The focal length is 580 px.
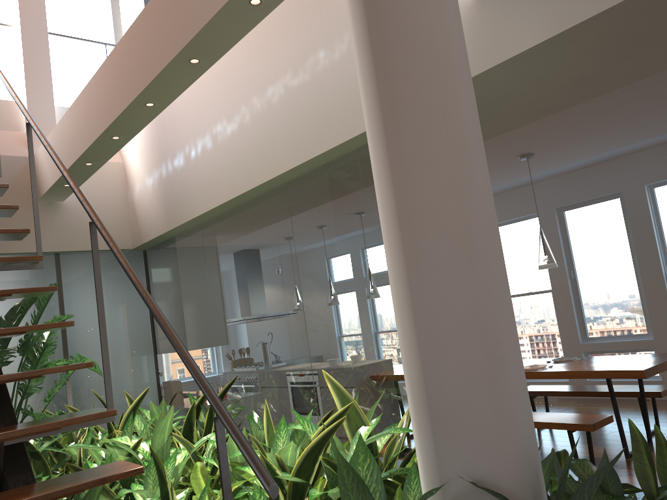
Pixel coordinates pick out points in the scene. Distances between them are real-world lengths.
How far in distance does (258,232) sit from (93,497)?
2163mm

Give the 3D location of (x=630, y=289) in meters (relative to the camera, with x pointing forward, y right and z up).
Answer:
(6.58, 3.39, -0.45)

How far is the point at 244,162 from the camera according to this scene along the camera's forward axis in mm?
3738

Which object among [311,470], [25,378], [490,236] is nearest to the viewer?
[490,236]

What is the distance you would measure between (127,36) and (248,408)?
254 cm

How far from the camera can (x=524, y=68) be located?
2345 millimetres

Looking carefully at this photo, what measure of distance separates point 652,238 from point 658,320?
90cm

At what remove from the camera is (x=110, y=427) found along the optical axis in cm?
343

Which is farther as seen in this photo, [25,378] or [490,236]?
[25,378]

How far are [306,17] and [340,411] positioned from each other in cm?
212

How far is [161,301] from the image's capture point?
17.1 feet

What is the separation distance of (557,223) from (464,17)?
17.5ft

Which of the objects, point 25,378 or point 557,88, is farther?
point 557,88

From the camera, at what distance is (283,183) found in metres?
3.65

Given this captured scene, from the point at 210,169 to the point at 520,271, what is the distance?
16.4ft

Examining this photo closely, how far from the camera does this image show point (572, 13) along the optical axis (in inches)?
79.6

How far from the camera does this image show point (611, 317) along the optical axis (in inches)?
266

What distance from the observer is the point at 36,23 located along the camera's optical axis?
5.18m

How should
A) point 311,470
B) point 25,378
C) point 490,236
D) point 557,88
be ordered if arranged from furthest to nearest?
point 557,88 > point 311,470 > point 25,378 > point 490,236

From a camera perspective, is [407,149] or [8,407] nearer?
[407,149]

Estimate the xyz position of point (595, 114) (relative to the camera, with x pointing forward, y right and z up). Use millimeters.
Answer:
(4049, 1838, 952)

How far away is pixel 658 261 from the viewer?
20.6 ft

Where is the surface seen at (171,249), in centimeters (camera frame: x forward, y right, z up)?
(499, -140, 0)
